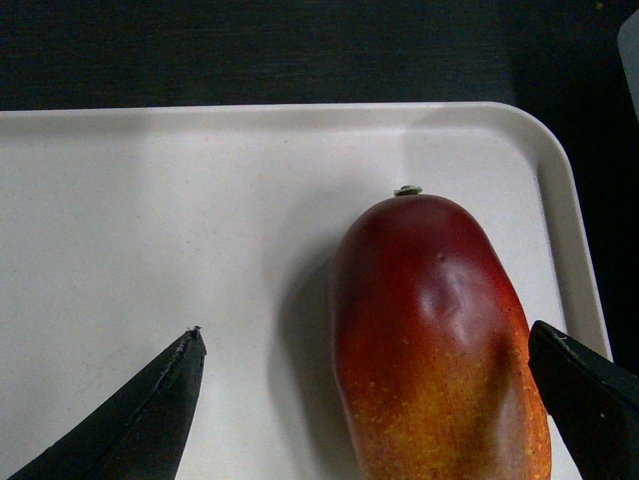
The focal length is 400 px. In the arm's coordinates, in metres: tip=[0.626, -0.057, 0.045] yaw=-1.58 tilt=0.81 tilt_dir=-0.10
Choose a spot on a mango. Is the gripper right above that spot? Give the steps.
Mango: at (439, 351)
Where the gripper would land: (358, 342)
Gap right in the picture ~ 0.020 m
Gap up in the picture ~ -0.003 m
Picture right, in the arm's axes = (cos(yaw), sin(yaw)) = (cos(-1.58), sin(-1.58)) = (-0.009, -1.000)
Picture up, in the arm's axes = (-sin(yaw), cos(yaw)) = (1.000, -0.009)
Move = gap right * picture right + gap up * picture up = 0.020 * (-0.009, -1.000) + (-0.003) * (1.000, -0.009) = (-0.003, -0.020) m
New position = tip + move = (0.626, -0.057) + (-0.003, -0.020) = (0.623, -0.077) m
Distance to move = sqrt((-0.003)**2 + (-0.020)**2) = 0.02022 m
Lined up (within 0.02 m)? 0.02022 >= 0.02, so no
